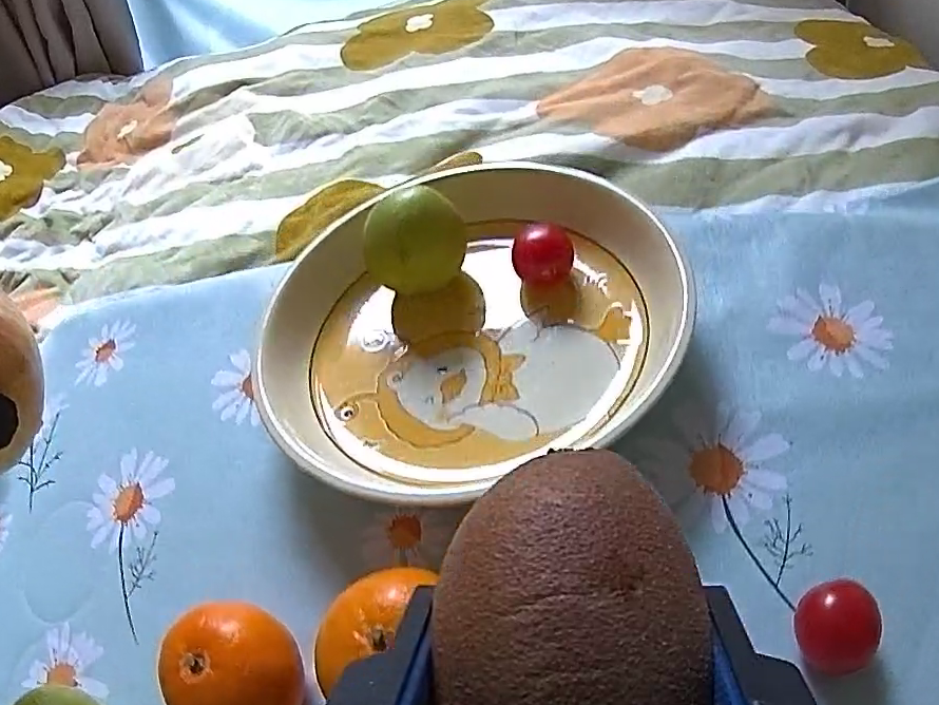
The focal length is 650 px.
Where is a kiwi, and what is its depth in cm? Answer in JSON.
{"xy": [572, 623], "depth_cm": 9.2}
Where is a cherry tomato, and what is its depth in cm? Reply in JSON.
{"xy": [836, 623], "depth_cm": 19.6}
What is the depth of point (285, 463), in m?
0.280
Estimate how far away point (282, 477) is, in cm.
27.7
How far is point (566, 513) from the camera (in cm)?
10.3
